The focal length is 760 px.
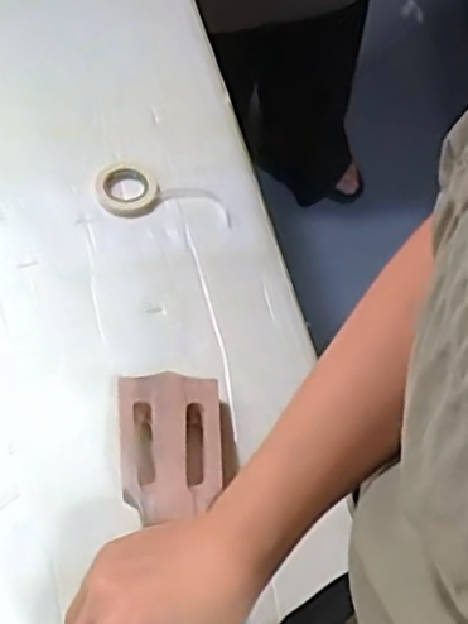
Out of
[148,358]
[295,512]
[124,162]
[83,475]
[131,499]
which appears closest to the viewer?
[295,512]

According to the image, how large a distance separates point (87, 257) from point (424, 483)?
1.338ft

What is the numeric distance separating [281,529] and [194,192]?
32.5 cm

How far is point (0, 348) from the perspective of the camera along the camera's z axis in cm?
51.8

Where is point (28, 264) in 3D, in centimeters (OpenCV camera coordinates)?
(-15.2, -3.5, 55.6)

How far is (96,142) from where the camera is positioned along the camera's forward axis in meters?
0.615

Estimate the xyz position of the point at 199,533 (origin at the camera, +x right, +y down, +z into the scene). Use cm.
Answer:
(-1.6, 10.8, 36.1)

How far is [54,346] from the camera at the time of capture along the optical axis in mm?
527

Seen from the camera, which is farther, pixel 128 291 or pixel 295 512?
pixel 128 291

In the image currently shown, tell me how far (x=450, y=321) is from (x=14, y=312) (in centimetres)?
39.3

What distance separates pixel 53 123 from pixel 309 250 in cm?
95.1

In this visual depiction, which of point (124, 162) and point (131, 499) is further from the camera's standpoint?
point (124, 162)

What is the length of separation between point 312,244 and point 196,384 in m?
1.073

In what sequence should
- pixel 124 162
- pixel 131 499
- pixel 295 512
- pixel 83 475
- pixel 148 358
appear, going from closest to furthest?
pixel 295 512, pixel 131 499, pixel 83 475, pixel 148 358, pixel 124 162

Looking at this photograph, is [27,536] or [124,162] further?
[124,162]

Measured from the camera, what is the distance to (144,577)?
340 mm

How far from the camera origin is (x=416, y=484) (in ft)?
0.678

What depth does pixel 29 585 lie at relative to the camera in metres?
0.430

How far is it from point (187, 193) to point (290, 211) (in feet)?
3.092

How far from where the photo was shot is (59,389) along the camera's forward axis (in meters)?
0.509

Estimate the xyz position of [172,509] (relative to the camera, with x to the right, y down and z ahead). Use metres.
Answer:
(-0.034, 0.110, 0.411)

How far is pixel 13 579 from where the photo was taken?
43.1 centimetres

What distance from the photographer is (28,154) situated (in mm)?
601
